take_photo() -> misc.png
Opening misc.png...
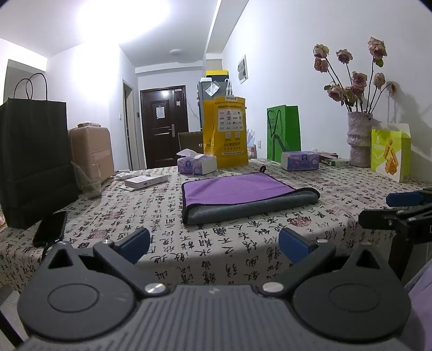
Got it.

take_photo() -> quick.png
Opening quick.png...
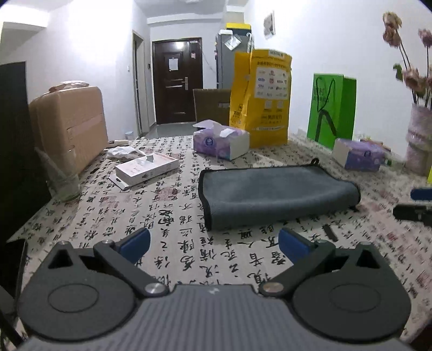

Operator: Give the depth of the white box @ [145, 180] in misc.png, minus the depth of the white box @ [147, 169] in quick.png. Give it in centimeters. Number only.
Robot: 21.1
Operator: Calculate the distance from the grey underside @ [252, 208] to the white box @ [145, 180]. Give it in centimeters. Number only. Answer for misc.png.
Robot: 40.2
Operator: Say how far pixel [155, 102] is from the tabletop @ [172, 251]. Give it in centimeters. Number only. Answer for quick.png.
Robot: 482.7
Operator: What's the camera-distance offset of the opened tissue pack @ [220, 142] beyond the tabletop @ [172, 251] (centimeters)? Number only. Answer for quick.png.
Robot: 26.5
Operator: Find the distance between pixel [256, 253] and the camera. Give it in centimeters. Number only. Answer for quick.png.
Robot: 24.2
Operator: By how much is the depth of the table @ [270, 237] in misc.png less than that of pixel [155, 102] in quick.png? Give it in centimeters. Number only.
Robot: 414.9
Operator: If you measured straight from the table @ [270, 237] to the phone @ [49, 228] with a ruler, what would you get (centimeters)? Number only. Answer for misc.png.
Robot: 44.8
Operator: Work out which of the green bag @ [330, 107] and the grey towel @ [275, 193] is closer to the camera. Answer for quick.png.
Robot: grey towel
